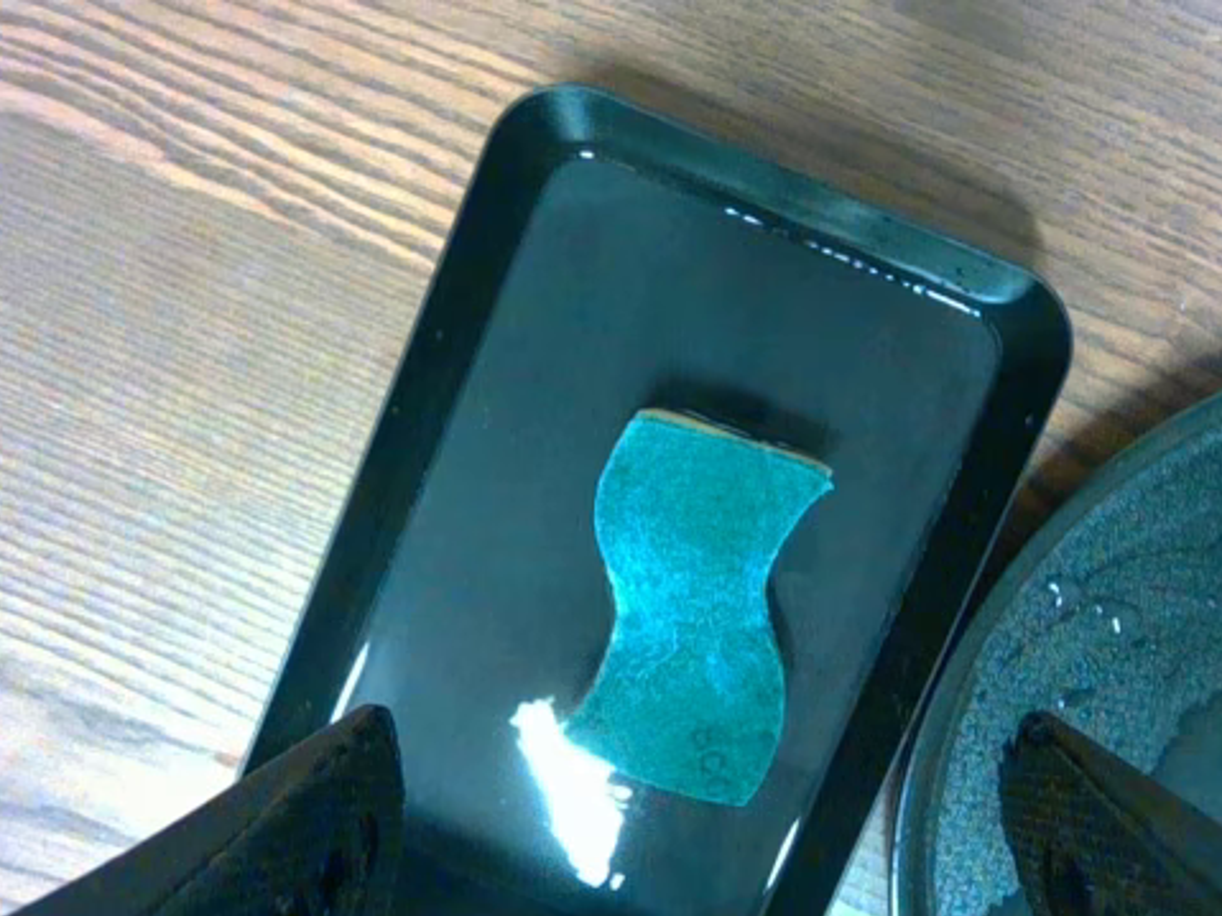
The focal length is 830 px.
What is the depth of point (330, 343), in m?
0.294
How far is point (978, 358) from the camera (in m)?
0.288
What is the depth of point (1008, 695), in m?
0.290
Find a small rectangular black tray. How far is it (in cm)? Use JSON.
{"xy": [468, 460], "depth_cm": 29.4}
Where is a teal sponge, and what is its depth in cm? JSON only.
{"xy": [690, 613], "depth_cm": 26.5}
